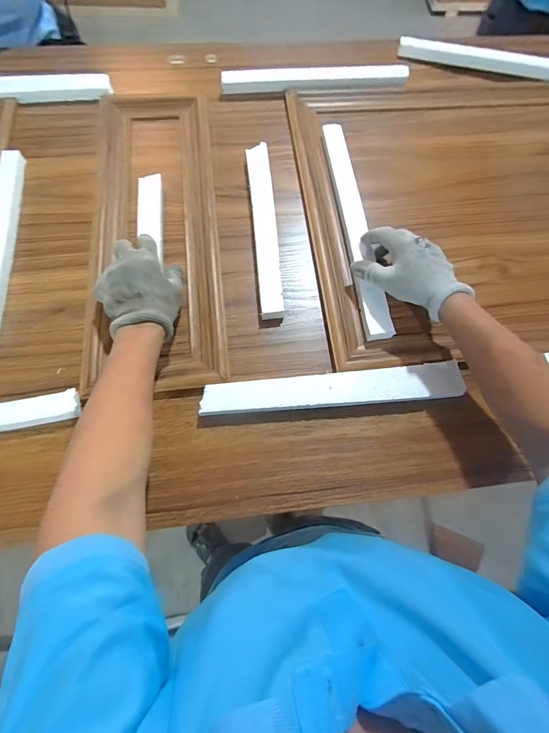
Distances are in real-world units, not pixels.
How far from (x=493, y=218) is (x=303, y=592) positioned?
0.574 metres

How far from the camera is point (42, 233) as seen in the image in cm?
51.7

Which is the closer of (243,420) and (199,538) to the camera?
(243,420)

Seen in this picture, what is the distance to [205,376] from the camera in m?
0.435

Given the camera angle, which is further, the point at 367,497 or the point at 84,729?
the point at 367,497

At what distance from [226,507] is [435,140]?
66.8cm

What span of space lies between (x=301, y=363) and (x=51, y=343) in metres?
0.326

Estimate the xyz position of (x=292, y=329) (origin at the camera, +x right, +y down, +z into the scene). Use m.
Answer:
(0.024, -0.051, 0.475)

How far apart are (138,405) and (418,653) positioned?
298mm

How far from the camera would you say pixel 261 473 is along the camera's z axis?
0.411 meters

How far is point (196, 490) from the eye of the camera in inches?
15.83

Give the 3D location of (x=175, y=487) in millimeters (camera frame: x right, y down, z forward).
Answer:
(-113, 138, 403)

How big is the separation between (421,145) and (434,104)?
8.6 centimetres

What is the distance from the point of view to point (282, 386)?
17.09 inches

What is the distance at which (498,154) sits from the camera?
0.607 metres

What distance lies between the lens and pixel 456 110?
611mm

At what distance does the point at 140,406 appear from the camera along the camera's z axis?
354 mm

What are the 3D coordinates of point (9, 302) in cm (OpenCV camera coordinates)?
(-34.9, -8.4, 46.2)

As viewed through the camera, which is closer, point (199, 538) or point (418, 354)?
point (418, 354)

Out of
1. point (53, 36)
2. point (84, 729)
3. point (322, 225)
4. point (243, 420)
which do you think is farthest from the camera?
point (53, 36)

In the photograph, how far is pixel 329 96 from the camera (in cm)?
62.1

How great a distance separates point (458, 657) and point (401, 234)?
0.416m

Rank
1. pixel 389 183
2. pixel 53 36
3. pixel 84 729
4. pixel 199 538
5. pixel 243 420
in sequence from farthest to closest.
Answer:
1. pixel 199 538
2. pixel 53 36
3. pixel 389 183
4. pixel 243 420
5. pixel 84 729
